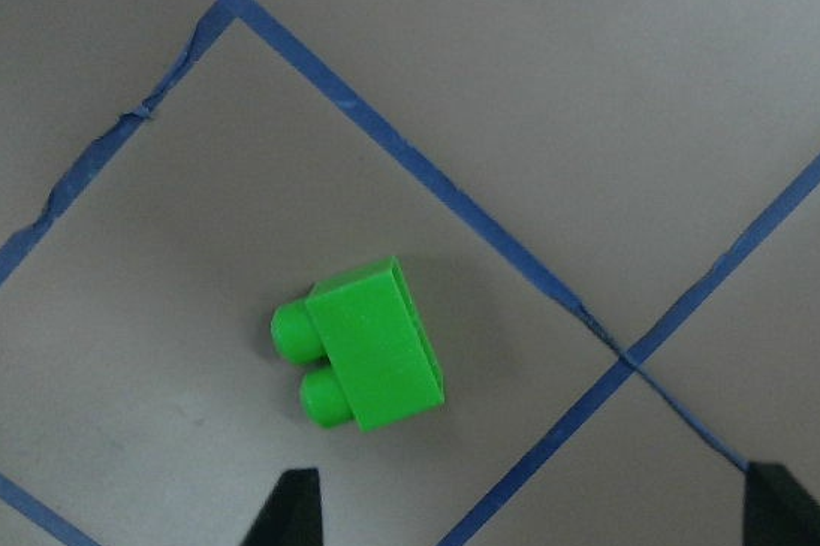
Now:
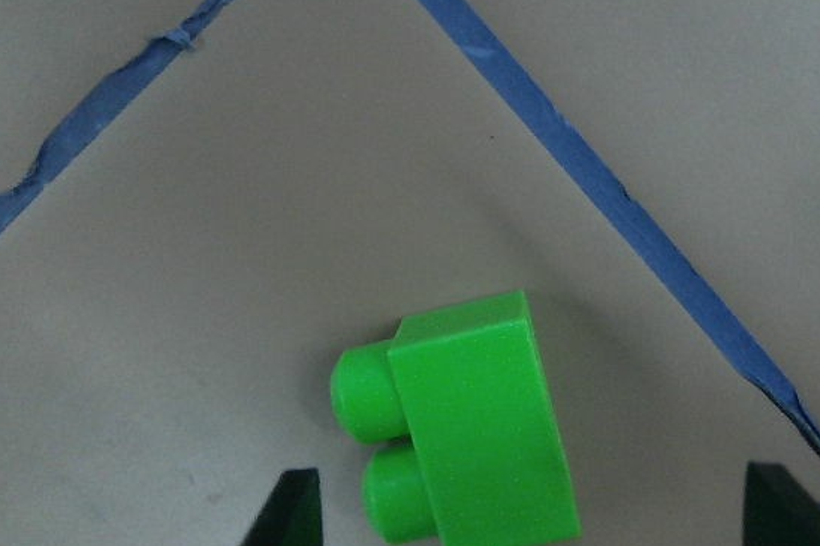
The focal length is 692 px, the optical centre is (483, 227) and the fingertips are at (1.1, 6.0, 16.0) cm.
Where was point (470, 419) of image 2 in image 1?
[365, 340]
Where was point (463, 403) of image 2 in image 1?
[359, 330]
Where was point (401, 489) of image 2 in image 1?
[327, 392]
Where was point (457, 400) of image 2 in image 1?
[355, 328]
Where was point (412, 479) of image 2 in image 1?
[333, 384]
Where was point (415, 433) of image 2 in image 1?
[330, 353]
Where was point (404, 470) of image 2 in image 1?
[327, 379]
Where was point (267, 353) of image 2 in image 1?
[224, 317]
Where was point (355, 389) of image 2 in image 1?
[287, 332]
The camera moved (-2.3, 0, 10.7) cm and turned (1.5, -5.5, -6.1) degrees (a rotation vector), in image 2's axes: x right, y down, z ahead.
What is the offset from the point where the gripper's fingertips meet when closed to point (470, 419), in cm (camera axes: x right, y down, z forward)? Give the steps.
In image 1: (365, 340)
Lens distortion: small
With the camera's turn undone = (365, 340) rotated by (-1.5, 5.5, 6.1) degrees = (420, 348)
Disparity in y = 348 - 419 = -71 px
Pixels from centre = 348 - 227 = 121 px
Depth = (focal length * move down - pixels from centre * move ahead) / disparity = (692 * 0 - 121 * 10.7) / (-71) = (0 - 1294.7) / (-71) = -1294.7 / (-71) = 18.2 cm
Right of the camera = (x - centre x) * depth / focal length = (470 - 483) * 18.2 / 692 = -0.3 cm
Down from the camera = (y - centre y) * depth / focal length = (419 - 227) * 18.2 / 692 = 5.0 cm
From the fingertips = (right, down, depth) - fingertips = (-0.3, 5.0, 18.2) - (1.1, 6.0, 16.0) = (-1.4, -1.0, 2.2) cm
Would closing now pinch that exact spot? no
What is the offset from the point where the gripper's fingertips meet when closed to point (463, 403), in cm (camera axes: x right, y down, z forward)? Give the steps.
In image 1: (359, 330)
Lens distortion: small
With the camera's turn undone = (359, 330) rotated by (-1.5, 5.5, 6.1) degrees = (415, 337)
Disparity in y = 337 - 403 = -66 px
Pixels from centre = 337 - 227 = 110 px
Depth = (focal length * move down - pixels from centre * move ahead) / disparity = (692 * 0 - 110 * 10.7) / (-66) = (0 - 1177) / (-66) = -1177 / (-66) = 17.8 cm
Right of the camera = (x - centre x) * depth / focal length = (463 - 483) * 17.8 / 692 = -0.5 cm
Down from the camera = (y - centre y) * depth / focal length = (403 - 227) * 17.8 / 692 = 4.5 cm
From the fingertips = (right, down, depth) - fingertips = (-0.5, 4.5, 17.8) - (1.1, 6.0, 16.0) = (-1.6, -1.5, 1.8) cm
Would closing now pinch that exact spot? no
